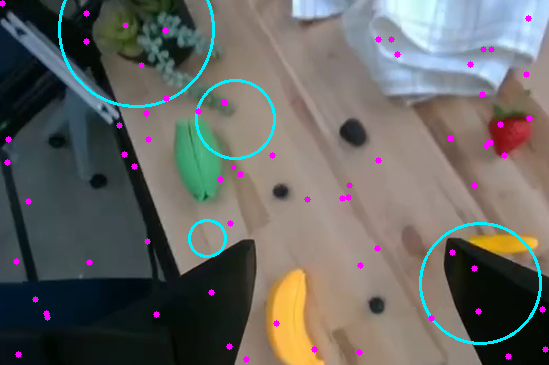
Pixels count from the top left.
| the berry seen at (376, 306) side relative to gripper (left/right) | right |
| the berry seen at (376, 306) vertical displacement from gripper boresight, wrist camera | 152 mm down |
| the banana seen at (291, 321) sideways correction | 39 mm to the left |
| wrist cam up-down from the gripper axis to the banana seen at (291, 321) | 169 mm down |
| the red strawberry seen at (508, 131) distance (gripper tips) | 231 mm |
